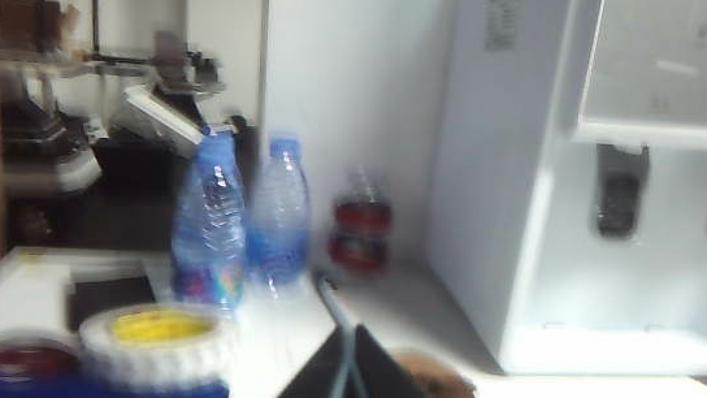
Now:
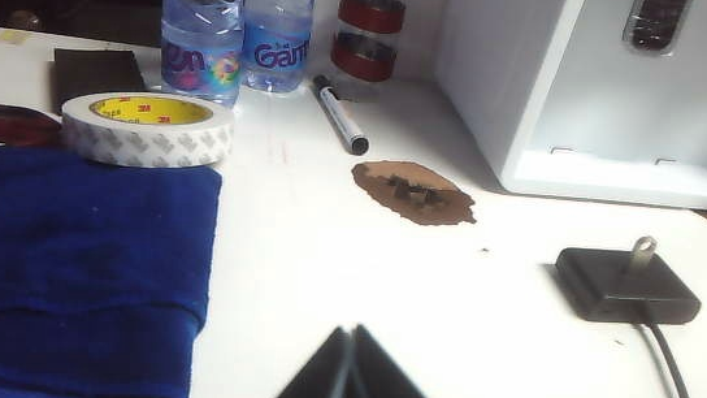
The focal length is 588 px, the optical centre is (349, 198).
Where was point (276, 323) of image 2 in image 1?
out of view
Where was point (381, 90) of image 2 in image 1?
[377, 277]
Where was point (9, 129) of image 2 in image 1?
[30, 364]
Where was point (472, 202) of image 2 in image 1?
[474, 387]
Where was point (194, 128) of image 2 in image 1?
[202, 339]
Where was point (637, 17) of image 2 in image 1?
[599, 211]
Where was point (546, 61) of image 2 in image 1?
[523, 252]
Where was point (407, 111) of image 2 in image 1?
[403, 297]
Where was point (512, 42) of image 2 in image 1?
[490, 233]
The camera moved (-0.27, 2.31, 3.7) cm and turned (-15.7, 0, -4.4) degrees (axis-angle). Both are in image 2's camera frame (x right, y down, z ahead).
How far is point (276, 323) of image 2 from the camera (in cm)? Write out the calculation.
In image 1: out of view, so can't triangulate
Depth by eye ≈ 32.3 cm
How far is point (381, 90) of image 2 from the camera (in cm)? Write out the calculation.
In image 1: (377, 277)
Lens distortion: small
With the camera's turn undone = (377, 277) rotated by (15.7, 0, 4.4) degrees = (377, 117)
Parallax in y = 117 − 90 = 27 px
Pixels from centre = 117 − 198 = -81 px
Depth = (focal length × move down − pixels from centre × move ahead) ÷ parallax = (588 × 2.31 − (-81) × 3.7) ÷ 27 = (1358.28 − (-299.7)) ÷ 27 = 1657.98 ÷ 27 = 61.4 cm
